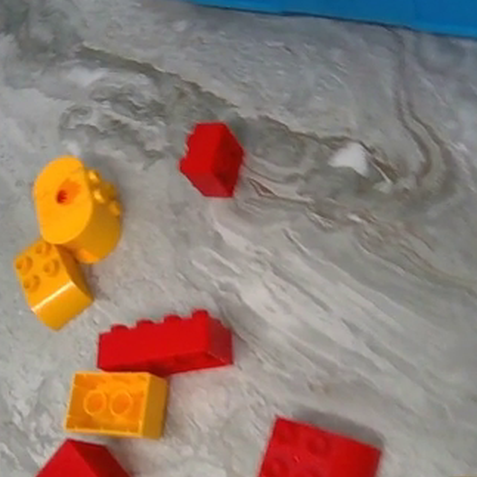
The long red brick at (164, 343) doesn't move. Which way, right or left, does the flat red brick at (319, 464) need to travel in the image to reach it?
Left.
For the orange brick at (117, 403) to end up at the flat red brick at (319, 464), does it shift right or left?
Right.
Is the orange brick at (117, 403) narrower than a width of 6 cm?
Yes.
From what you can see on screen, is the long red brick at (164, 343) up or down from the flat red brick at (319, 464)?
Up.
